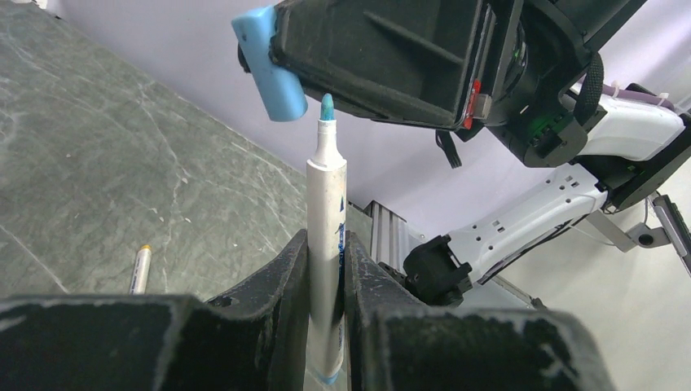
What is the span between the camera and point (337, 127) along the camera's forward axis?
2.302ft

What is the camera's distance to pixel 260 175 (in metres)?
0.608

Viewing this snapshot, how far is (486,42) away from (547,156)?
14.9 centimetres

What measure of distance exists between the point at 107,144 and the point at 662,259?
135.0cm

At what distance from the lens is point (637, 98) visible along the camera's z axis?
13.93 inches

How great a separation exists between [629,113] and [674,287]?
1073 millimetres

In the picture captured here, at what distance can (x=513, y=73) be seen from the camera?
0.195m

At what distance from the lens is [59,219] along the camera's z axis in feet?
1.158

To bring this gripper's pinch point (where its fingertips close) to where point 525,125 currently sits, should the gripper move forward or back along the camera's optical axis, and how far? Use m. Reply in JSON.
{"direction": "forward", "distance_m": 0.104}

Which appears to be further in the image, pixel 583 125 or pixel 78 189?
pixel 78 189

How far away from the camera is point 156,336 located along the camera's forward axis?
0.106 ft

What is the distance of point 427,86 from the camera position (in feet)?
0.446

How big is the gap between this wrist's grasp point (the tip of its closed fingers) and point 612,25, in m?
0.224

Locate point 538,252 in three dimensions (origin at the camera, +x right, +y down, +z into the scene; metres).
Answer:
(0.555, 0.156, 1.001)

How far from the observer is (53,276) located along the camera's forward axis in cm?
31.4

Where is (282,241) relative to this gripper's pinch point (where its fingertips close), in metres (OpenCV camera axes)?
(-0.086, 0.048, 0.375)

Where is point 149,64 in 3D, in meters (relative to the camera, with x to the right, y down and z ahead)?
(-0.379, -0.258, 0.677)

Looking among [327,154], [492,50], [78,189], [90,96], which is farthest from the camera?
[90,96]

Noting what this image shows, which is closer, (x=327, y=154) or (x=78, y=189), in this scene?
(x=327, y=154)

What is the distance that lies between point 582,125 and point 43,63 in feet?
2.183

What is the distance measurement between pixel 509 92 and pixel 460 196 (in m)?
0.568

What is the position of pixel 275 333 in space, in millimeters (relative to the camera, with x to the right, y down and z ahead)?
(-12, 24, 63)

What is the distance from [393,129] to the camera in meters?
0.692

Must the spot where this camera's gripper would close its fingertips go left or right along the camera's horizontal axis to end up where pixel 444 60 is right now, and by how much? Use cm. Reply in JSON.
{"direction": "right", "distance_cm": 4.3}

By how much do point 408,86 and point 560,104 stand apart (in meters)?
0.164

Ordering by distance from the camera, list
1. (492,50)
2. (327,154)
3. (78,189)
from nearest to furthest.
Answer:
1. (327,154)
2. (492,50)
3. (78,189)

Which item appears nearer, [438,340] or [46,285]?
[438,340]
